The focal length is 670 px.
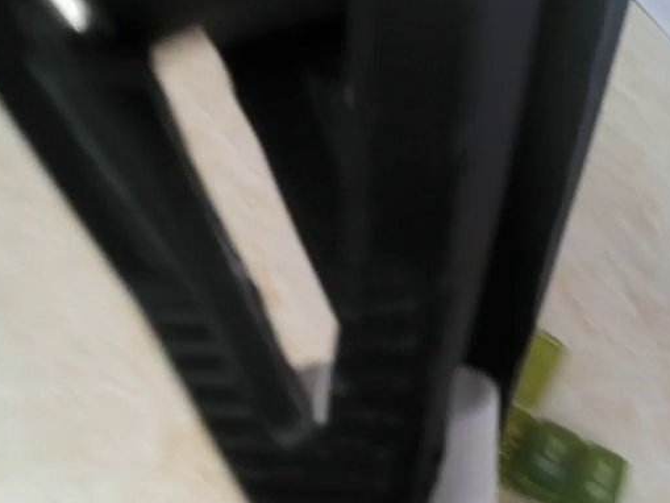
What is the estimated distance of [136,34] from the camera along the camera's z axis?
0.063 meters

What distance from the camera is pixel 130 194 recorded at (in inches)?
2.59

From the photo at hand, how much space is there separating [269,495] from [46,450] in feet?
0.909

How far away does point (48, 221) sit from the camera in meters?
0.376

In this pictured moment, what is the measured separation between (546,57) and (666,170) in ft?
1.704

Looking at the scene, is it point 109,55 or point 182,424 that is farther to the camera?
point 182,424

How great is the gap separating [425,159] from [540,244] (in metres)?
0.042

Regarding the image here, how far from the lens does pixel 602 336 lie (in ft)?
1.367

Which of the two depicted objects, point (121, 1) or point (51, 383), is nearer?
point (121, 1)

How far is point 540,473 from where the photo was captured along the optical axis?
0.325m

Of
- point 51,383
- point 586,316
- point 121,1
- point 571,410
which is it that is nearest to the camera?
point 121,1

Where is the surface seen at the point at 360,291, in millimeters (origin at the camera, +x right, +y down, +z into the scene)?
(2, 3, 56)

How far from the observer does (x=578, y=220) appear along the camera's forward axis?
0.472 meters

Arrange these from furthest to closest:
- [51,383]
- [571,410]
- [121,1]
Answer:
1. [571,410]
2. [51,383]
3. [121,1]

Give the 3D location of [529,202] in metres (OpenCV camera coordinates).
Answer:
(0.025, -0.006, 0.084)

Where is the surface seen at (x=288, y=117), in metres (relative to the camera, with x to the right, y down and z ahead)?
(-0.007, -0.021, 0.105)

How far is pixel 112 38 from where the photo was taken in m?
0.064

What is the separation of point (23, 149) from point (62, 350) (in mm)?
148

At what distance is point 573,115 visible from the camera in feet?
0.264

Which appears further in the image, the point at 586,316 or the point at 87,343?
the point at 586,316

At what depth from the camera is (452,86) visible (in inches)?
1.81

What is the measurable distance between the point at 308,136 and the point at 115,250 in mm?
45

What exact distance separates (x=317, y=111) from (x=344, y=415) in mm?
57
